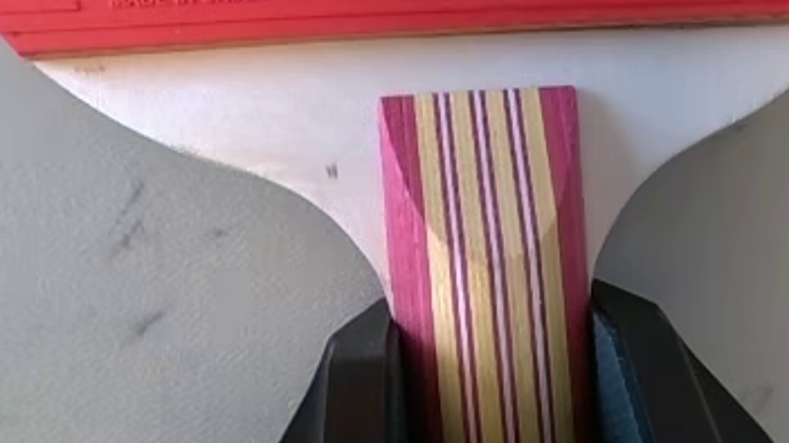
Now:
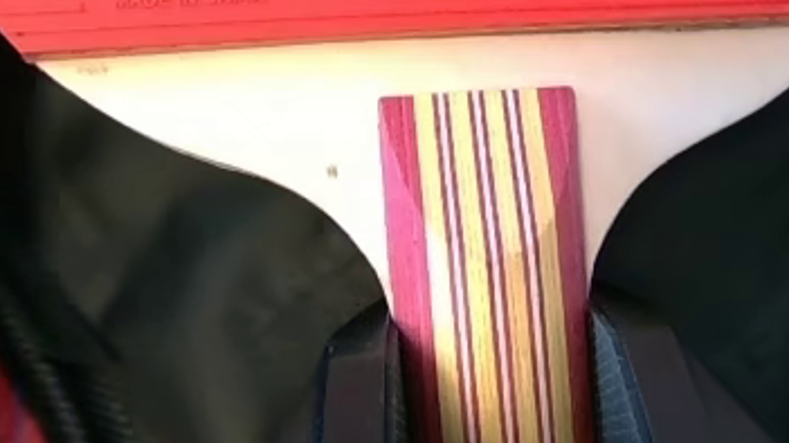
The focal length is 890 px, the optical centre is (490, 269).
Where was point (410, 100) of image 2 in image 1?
moved
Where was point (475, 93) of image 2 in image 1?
moved
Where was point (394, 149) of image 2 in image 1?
moved
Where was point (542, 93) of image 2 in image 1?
moved
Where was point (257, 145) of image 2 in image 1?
moved
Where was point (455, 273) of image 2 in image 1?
moved
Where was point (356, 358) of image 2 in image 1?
on the gripper
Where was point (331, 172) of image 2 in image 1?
moved
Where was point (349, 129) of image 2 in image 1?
moved
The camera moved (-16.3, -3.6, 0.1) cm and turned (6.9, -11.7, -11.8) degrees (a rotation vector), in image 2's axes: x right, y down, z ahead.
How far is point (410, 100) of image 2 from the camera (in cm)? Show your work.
Match in image 1: it moved, so can't triangulate
Estimated depth: about 11.7 cm
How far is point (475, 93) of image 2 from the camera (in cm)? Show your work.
Match in image 1: it moved, so can't triangulate
Estimated depth: about 11.6 cm
